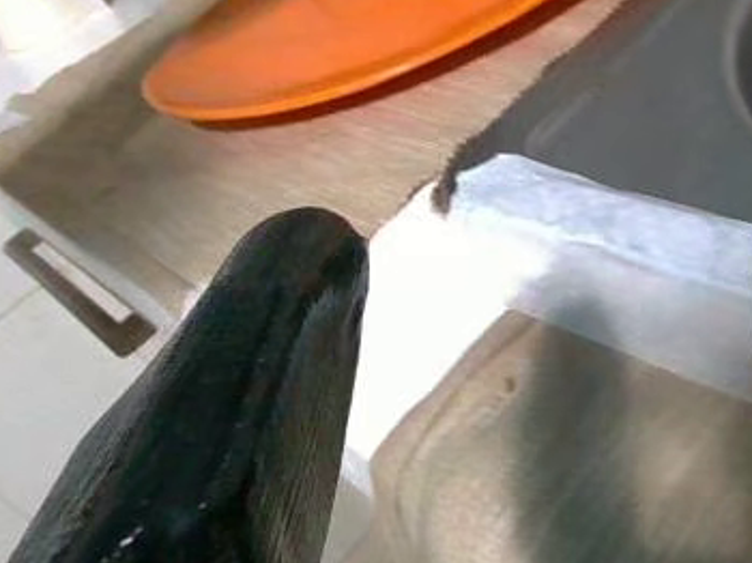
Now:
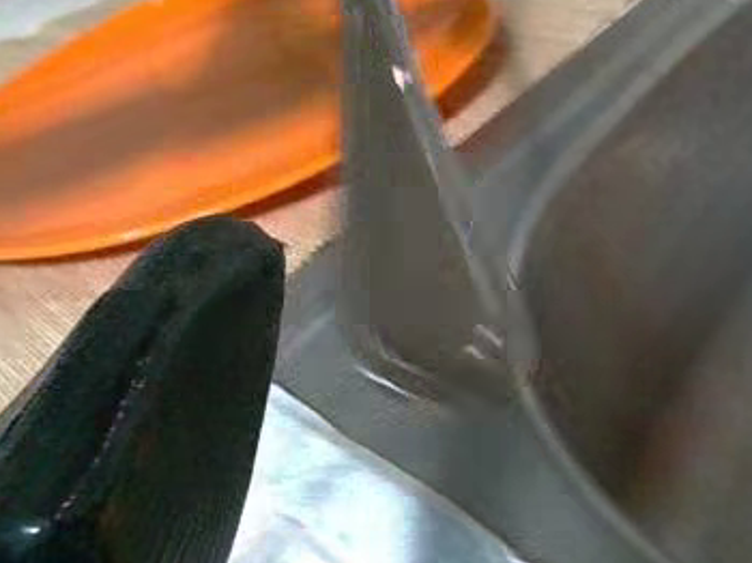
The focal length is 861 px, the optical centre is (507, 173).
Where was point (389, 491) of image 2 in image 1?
[665, 213]
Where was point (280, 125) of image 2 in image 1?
out of view
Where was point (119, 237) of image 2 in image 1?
[362, 85]
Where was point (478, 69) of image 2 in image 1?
out of view
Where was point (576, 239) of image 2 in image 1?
out of view
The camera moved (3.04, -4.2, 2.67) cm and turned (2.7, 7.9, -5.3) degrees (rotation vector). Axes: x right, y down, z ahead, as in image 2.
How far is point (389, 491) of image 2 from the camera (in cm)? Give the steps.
In image 1: (665, 213)
Lens distortion: small
Without the rotation = (665, 213) rotated by (-2.7, -7.9, 5.3) degrees = (539, 262)
Parallax in y = 262 - 491 = -229 px
Pixels from centre = 262 - 173 = 89 px
Depth = (focal length * move down - pixels from centre * move ahead) / parallax = (861 * (-4.2) - 89 * 2.67) / (-229) = (-3616.2 - 237.63) / (-229) = -3853.83 / (-229) = 16.8 cm
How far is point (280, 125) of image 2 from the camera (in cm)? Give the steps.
In image 1: out of view, so can't triangulate
Depth ~ 30.4 cm
